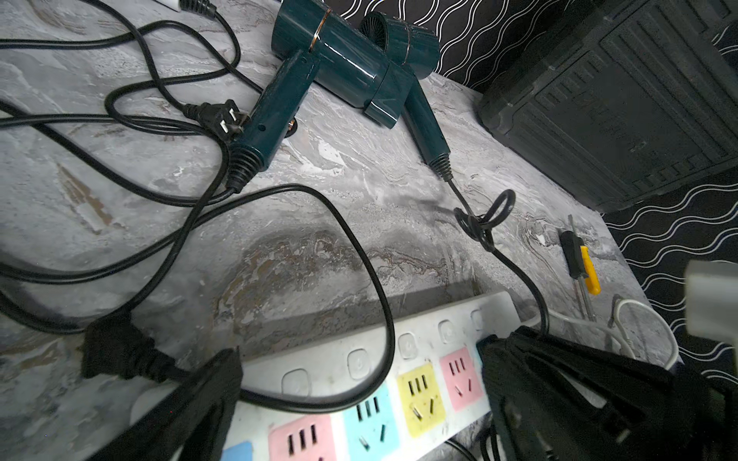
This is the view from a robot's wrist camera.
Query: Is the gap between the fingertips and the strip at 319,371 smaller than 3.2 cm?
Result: no
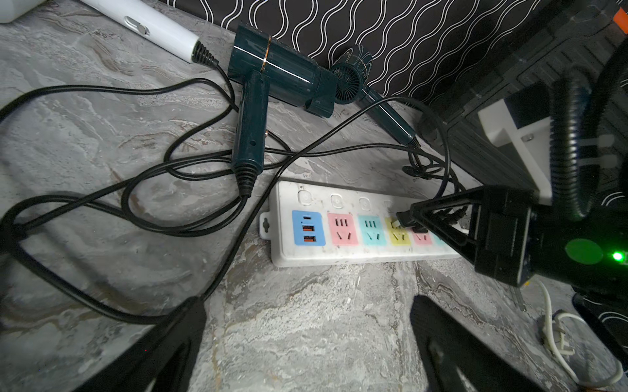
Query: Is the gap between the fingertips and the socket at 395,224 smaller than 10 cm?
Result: no
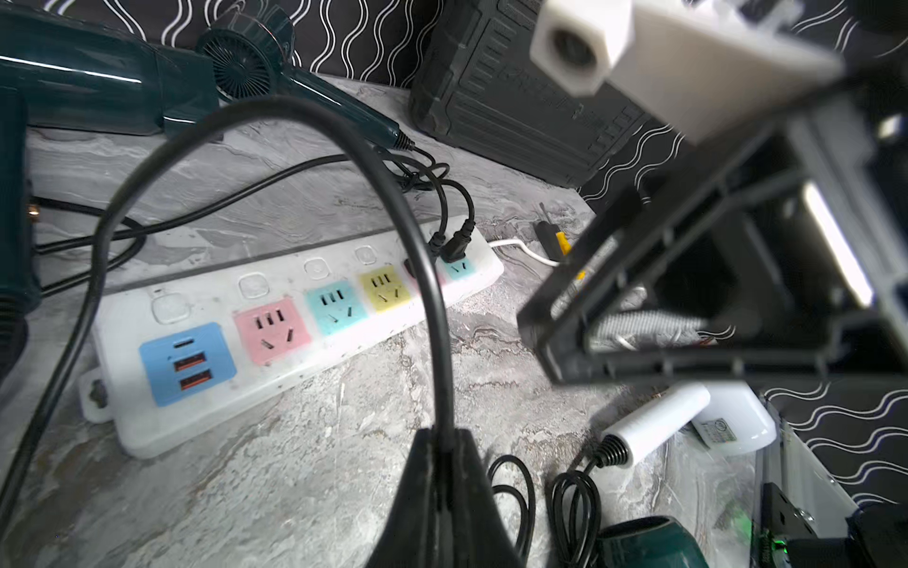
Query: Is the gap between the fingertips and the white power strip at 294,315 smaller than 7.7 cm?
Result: no
